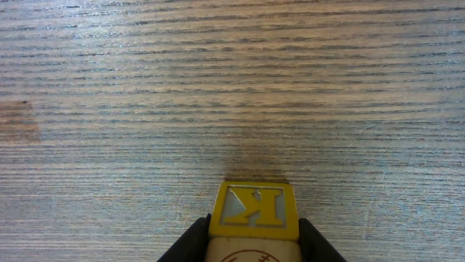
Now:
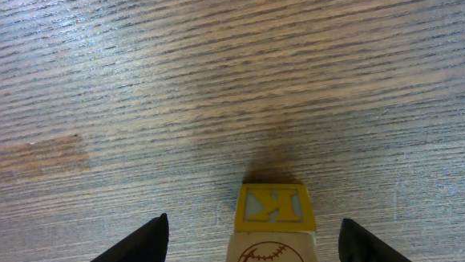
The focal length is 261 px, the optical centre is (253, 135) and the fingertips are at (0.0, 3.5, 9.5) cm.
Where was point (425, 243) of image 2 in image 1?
out of view
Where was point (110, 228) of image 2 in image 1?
[58, 209]
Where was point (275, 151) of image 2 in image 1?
[247, 151]
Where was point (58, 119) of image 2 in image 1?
[4, 80]
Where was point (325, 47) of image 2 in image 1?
[316, 46]
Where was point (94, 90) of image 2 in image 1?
[49, 53]
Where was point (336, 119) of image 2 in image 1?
[317, 126]
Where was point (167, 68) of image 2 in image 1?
[138, 42]
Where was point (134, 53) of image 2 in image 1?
[100, 18]
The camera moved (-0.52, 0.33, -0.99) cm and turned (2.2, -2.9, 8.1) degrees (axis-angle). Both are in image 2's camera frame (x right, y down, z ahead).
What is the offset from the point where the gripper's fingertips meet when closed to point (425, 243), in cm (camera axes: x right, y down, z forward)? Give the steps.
Match in image 1: out of view, so can't triangulate
Estimated depth ≈ 12.8 cm
Right of the camera ≈ 8.6 cm
Down from the camera ≈ 5.4 cm
Offset = (right, down, depth) − fingertips = (8.6, 5.4, 12.8) − (0.0, 3.5, 9.5) = (8.6, 1.9, 3.3) cm
Is that point where the fingertips would close? no
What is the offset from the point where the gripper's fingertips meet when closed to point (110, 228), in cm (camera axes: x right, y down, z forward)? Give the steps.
Match in image 1: (58, 209)
Lens distortion: small
Corrected for the turn = (58, 209) rotated by (-2.2, 2.9, -8.1) degrees = (88, 243)
Disparity in x = 88 − 110 = -22 px
Pixels from centre = 88 − 253 = -165 px
Depth = (focal length × move right − pixels from centre × move ahead) / disparity = (261 × (-0.52) − (-165) × (-0.99)) / (-22) = (-135.72 − 163.35) / (-22) = -299.07 / (-22) = 13.6 cm
Right of the camera = (x − centre x) × depth / focal length = (110 − 253) × 13.6 / 261 = -7.5 cm
Down from the camera = (y − centre y) × depth / focal length = (228 − 135) × 13.6 / 261 = 4.8 cm
Offset = (right, down, depth) − fingertips = (-7.5, 4.8, 13.6) − (0.0, 3.5, 9.5) = (-7.5, 1.3, 4.1) cm
Is that point where the fingertips would close? no
